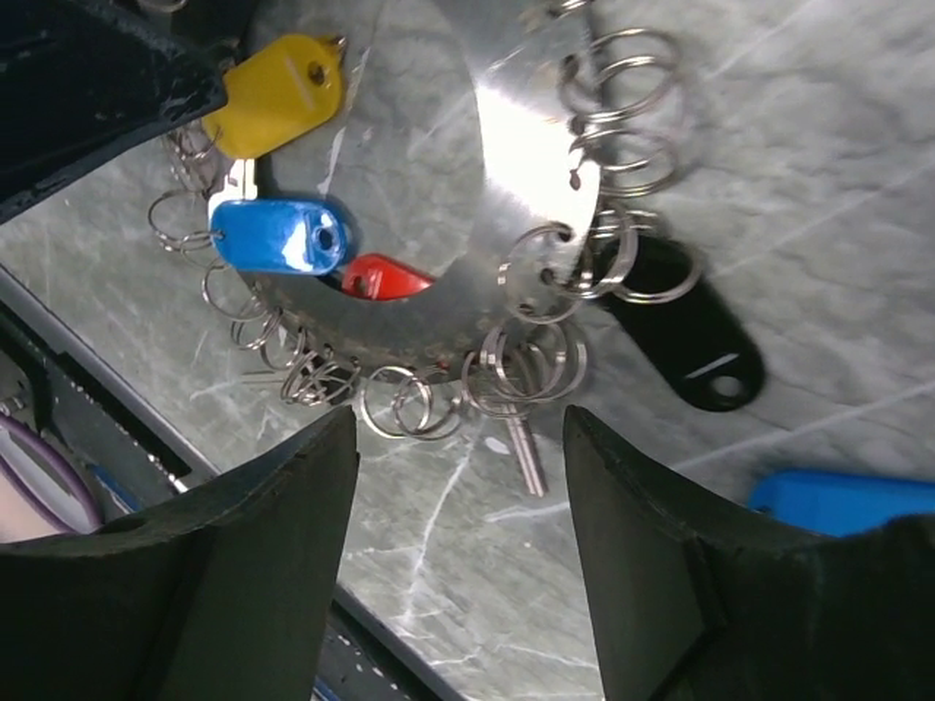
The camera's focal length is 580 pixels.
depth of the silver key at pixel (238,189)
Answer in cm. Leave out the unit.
17.7
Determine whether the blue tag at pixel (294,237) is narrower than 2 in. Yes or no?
yes
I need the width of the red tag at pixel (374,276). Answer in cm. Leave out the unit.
1.3
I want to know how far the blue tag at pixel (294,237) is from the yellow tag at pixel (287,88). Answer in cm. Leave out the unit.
4.0
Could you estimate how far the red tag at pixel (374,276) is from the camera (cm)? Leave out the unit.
16.8
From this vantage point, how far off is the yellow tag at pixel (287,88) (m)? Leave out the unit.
0.150
